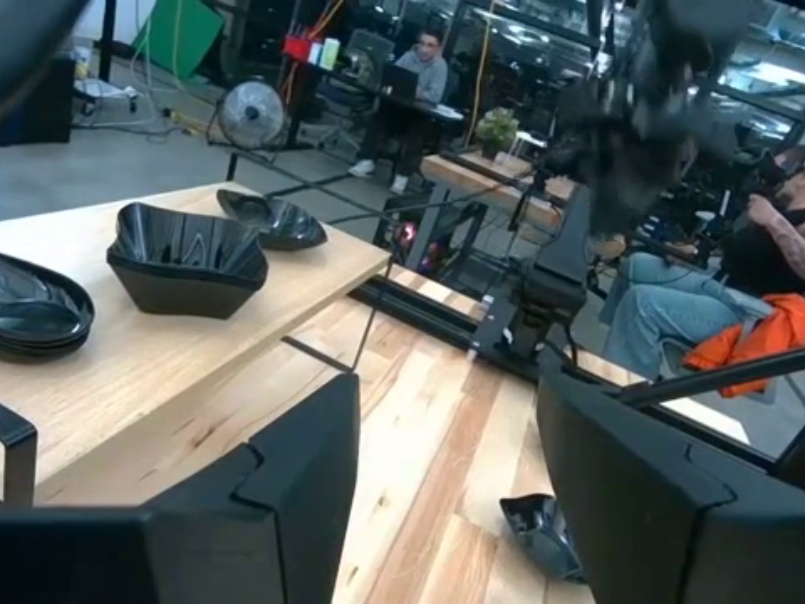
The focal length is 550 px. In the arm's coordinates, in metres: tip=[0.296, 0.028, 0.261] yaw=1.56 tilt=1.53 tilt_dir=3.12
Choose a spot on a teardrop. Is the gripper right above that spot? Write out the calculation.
Teardrop: pixel (4, 299)
Spot straight below the gripper: below the picture
Gap right in the picture: about -0.187 m
Gap up in the picture: about 0.150 m
Picture right, in the arm's axes = (cos(yaw), sin(yaw)) = (cos(1.56), sin(1.56)) = (0.011, 1.000)
Picture up, in the arm's axes = (-sin(yaw), cos(yaw)) = (-1.000, 0.011)
Move = gap right * picture right + gap up * picture up = -0.187 * (0.011, 1.000) + 0.150 * (-1.000, 0.011) = (-0.152, -0.185) m
New position = tip + move = (0.296, 0.028) + (-0.152, -0.185) = (0.144, -0.157) m
Distance to move = sqrt((-0.152)^2 + (-0.185)^2) = 0.239 m
Lined up (within 0.02 m)? 0.239 >= 0.02, so no
